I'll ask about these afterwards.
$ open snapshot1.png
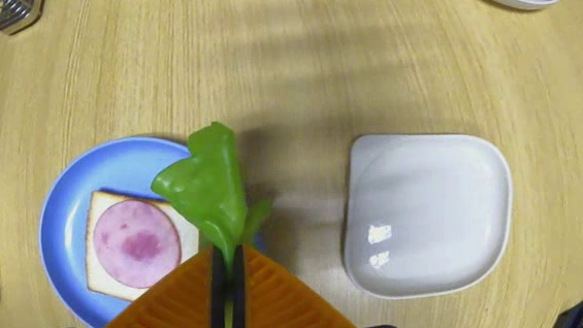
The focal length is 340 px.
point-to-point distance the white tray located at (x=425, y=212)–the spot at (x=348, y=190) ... 6.6 centimeters.
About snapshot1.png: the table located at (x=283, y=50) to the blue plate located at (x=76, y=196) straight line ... 24.1 centimeters.
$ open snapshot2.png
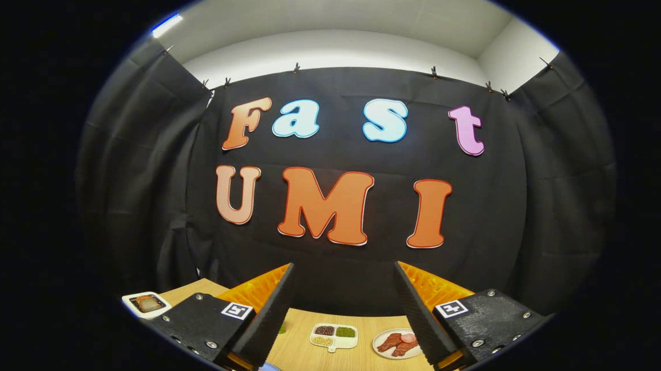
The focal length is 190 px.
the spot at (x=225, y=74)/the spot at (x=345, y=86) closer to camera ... The spot at (x=345, y=86).
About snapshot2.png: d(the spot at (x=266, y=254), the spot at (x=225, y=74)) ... 239.4 centimeters.
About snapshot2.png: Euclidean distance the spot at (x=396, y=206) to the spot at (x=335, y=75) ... 83.1 centimeters.
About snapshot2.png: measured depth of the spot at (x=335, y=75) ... 85.4 centimeters.
